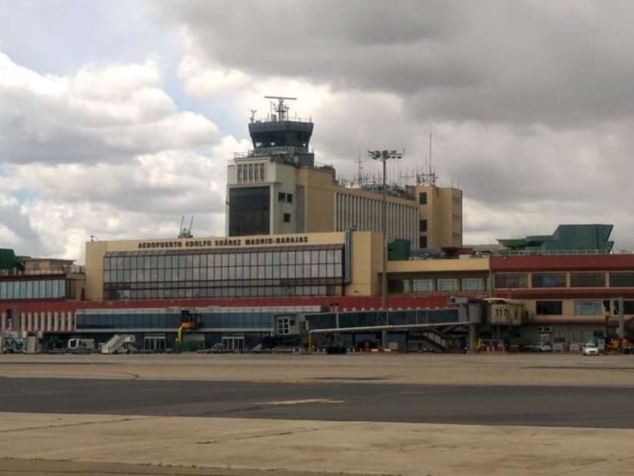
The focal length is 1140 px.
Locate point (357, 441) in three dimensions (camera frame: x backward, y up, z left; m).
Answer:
(-28.34, -5.03, -0.99)

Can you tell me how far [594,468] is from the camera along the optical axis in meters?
22.7

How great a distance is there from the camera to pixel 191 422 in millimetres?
34708

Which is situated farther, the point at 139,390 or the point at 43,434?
the point at 139,390

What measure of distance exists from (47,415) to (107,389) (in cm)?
1770

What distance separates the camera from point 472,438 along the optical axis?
94.1ft

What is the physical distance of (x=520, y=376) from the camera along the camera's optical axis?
67165 millimetres

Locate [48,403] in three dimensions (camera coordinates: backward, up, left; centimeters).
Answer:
(-4478, -651, 1059)

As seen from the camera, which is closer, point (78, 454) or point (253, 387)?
point (78, 454)

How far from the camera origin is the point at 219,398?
155 feet

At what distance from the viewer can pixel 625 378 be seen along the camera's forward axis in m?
63.1

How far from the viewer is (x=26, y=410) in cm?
4078

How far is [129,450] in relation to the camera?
2669 cm

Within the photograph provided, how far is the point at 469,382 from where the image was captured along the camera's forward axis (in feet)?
196

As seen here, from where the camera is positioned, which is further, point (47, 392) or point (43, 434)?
point (47, 392)

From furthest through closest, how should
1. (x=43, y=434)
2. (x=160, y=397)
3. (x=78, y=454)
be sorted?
(x=160, y=397) → (x=43, y=434) → (x=78, y=454)

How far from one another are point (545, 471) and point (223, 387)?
119 ft

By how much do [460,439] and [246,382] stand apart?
34.8m

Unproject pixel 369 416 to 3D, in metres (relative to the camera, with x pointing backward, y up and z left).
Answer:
(-36.35, -5.65, -1.68)

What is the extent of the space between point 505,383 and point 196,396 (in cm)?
1788

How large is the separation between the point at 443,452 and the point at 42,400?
24989 millimetres

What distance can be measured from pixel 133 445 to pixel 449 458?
7.94 metres

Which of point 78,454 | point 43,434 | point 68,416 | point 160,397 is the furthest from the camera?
point 160,397
